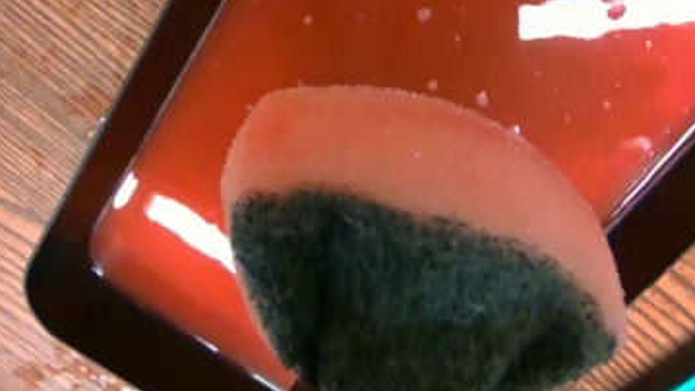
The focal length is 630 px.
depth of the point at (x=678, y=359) 268 millimetres
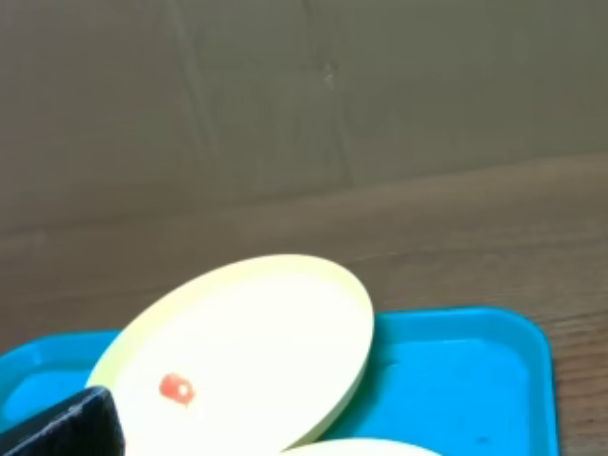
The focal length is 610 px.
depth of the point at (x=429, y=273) 465 millimetres
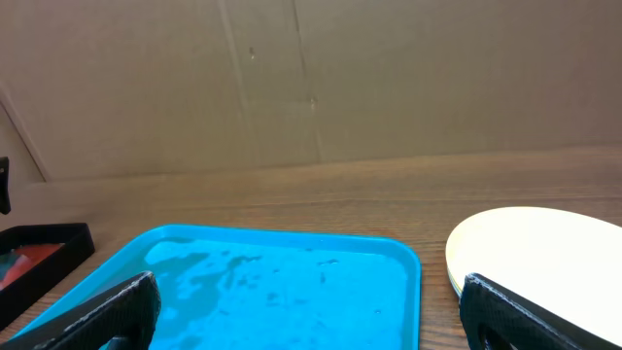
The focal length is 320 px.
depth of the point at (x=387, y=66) 552 millimetres
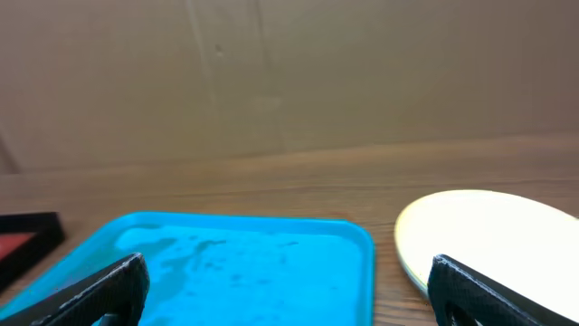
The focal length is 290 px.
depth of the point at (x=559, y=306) 244 millimetres
